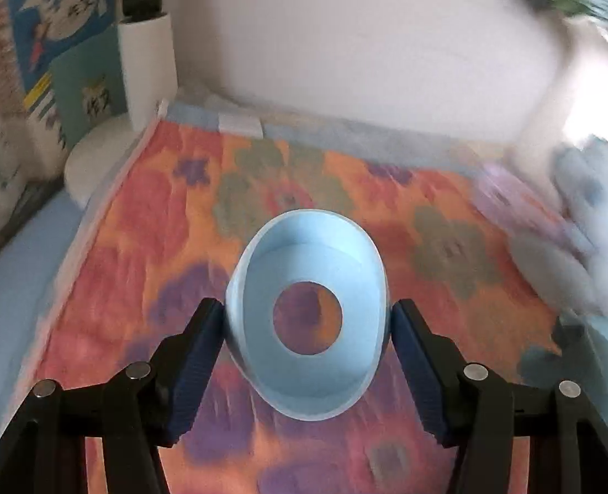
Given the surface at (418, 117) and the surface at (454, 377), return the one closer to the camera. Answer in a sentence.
Of the surface at (418, 117) and the surface at (454, 377), the lower depth value goes to the surface at (454, 377).

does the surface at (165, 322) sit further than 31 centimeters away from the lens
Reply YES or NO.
NO

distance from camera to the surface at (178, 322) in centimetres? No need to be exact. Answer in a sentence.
From the lens, the surface at (178, 322) is about 16 centimeters away.

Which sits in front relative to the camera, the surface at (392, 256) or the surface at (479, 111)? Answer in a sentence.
Between the surface at (392, 256) and the surface at (479, 111), the one closer to the camera is the surface at (392, 256).

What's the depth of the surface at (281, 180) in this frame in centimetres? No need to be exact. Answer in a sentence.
Seen from the camera, the surface at (281, 180) lies at a depth of 23 centimeters.

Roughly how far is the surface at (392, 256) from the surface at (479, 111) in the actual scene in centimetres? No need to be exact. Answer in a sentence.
The estimated distance from the surface at (479, 111) to the surface at (392, 256) is 21 centimeters.

